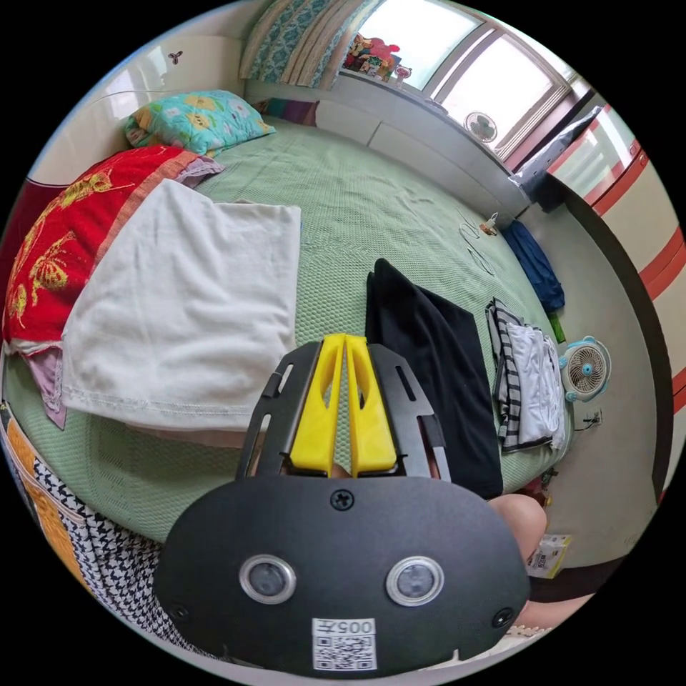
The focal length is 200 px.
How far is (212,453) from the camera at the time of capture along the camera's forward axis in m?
0.198

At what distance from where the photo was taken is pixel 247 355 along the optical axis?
6.84 inches

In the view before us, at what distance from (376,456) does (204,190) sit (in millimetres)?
621

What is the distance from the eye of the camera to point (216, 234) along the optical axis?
0.219m

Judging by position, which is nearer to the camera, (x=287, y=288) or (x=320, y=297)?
(x=287, y=288)

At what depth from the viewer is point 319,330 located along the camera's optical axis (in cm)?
29.8

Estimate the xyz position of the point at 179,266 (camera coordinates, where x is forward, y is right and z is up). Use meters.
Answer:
(0.177, -0.197, 0.094)

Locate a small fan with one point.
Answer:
(585, 369)

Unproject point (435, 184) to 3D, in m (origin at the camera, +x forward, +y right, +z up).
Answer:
(1.065, 0.638, 1.144)

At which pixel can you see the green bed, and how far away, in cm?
[343,199], 48.6 cm

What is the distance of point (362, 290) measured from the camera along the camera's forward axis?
14.22 inches

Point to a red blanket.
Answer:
[51,244]

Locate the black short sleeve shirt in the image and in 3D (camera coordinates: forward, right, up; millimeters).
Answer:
(429, 358), at (352, 154, -22)

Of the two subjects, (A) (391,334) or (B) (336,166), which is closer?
(A) (391,334)

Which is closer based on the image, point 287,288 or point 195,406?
point 195,406

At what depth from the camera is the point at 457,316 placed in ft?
1.454

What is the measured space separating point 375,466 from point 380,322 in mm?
290

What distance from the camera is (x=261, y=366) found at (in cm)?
17.9

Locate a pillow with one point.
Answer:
(194, 118)

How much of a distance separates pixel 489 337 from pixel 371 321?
402mm

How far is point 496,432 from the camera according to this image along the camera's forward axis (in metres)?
0.360

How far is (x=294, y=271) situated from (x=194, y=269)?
0.416 feet
